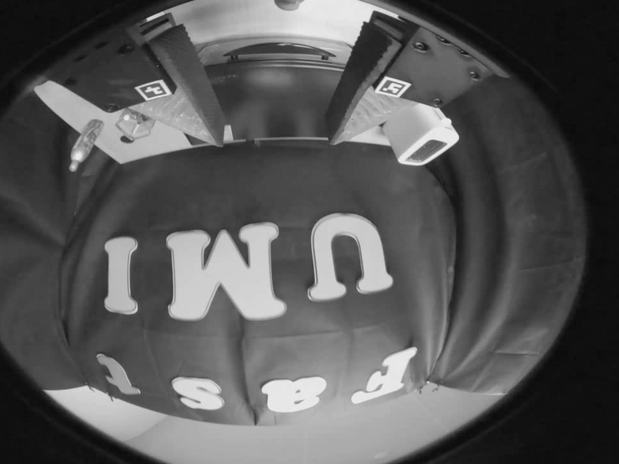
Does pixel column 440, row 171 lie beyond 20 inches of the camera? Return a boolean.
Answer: True
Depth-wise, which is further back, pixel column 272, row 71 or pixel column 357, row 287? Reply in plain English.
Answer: Pixel column 357, row 287 is further.
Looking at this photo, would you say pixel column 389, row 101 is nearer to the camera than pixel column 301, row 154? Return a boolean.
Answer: True
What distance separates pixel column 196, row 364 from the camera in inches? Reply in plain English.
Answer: About 18.7 inches from the camera.
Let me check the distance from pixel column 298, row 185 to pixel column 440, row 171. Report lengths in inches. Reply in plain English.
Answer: The distance is about 26.1 inches.
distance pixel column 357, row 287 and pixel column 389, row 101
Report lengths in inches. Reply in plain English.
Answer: About 24.7 inches apart.
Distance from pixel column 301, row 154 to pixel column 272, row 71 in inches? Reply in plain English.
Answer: Looks like 15.1 inches.
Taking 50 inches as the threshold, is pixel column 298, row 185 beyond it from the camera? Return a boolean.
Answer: False
